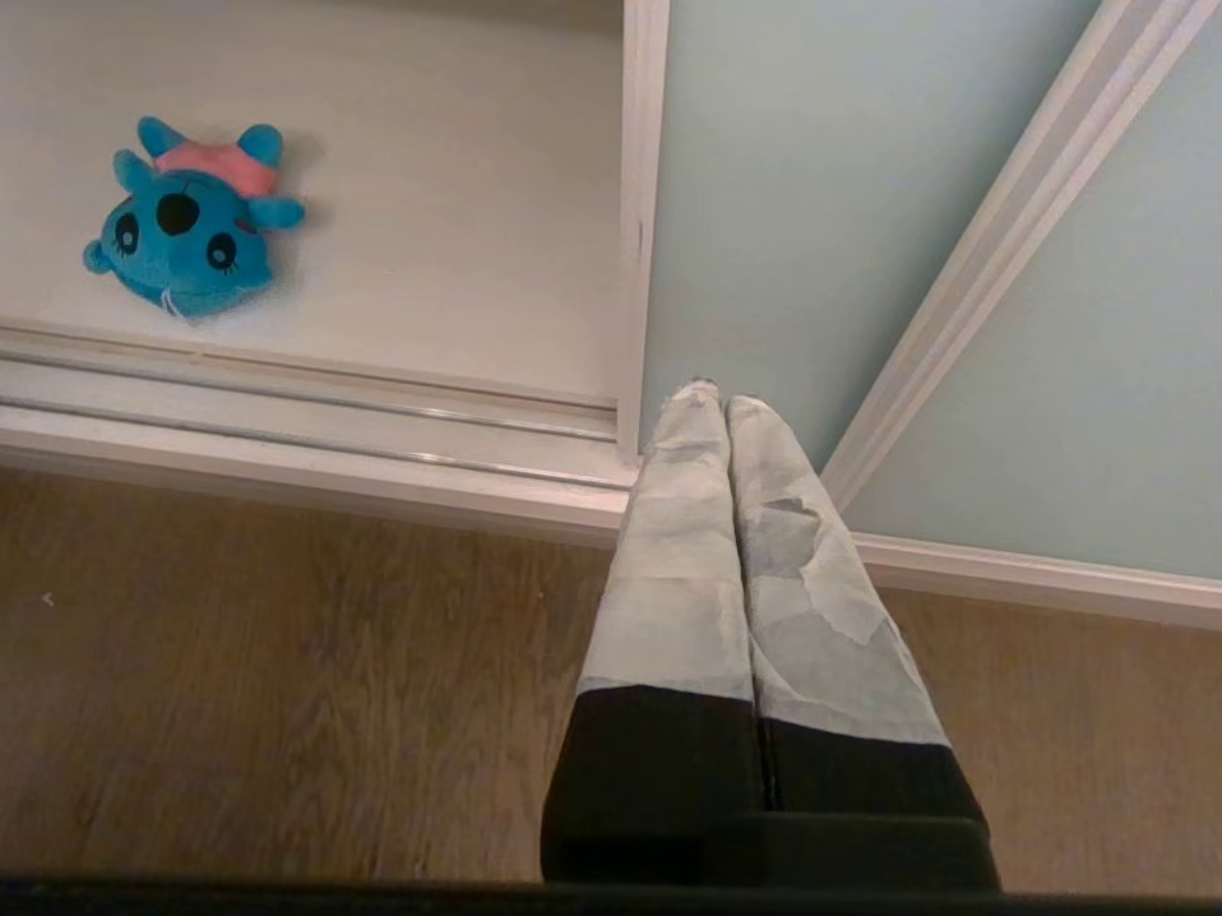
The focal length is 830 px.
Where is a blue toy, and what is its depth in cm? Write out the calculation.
Pixel: (183, 250)
Opposite edges: (114, 165), (266, 244)
Size in pixels = √((266 - 114)² + (244 - 165)²) = 171 px
Real size ≈ 13.9 cm
Depth = focal length · real size / size in pixels = 830 · 13.9 / 171 = 67.5 cm
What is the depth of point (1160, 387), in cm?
41.1
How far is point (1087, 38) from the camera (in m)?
0.265
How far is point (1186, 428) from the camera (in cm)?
44.2
